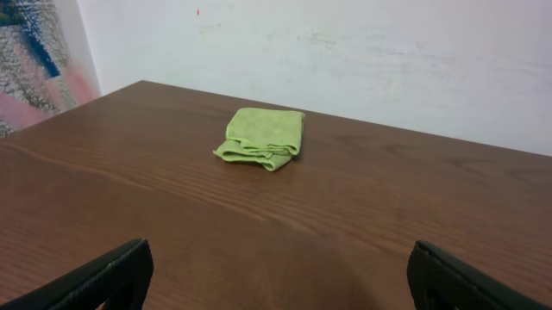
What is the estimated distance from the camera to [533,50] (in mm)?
482

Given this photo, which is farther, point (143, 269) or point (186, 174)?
point (186, 174)

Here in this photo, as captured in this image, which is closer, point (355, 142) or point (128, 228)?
point (128, 228)

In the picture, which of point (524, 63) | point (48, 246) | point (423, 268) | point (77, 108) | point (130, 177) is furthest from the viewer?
point (77, 108)

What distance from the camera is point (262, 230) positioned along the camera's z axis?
326 millimetres

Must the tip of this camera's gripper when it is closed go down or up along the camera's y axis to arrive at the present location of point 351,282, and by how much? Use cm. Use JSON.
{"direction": "down", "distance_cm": 9.3}

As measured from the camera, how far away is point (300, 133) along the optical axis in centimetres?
44.7

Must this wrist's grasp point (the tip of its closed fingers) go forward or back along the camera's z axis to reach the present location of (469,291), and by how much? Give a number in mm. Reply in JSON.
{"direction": "back", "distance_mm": 29}

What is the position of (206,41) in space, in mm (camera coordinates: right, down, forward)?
(-168, -266, 653)

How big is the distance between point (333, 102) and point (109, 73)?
2.068 feet

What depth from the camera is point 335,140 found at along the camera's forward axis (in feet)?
1.709

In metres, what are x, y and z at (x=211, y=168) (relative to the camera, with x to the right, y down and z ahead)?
(-0.100, 0.019, 0.420)

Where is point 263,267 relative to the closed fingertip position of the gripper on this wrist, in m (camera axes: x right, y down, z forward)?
(-0.014, 0.080, 0.189)

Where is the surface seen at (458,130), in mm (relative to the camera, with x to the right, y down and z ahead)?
(374, -52, 577)

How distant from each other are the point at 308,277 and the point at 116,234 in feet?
0.691

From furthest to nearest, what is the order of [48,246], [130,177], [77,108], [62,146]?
[77,108], [62,146], [130,177], [48,246]

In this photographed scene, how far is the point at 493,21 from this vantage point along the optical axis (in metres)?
0.481

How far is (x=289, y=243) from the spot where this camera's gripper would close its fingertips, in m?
0.226

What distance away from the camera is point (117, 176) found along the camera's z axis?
388mm

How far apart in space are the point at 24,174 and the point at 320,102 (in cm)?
53.3

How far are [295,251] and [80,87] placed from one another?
0.793 metres

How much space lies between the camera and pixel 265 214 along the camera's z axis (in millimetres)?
347

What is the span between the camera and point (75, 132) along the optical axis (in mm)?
478

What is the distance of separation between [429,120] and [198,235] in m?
0.516

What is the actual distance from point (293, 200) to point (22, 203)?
1.079ft

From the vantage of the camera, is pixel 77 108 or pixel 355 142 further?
pixel 77 108

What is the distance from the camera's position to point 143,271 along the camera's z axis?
91 millimetres
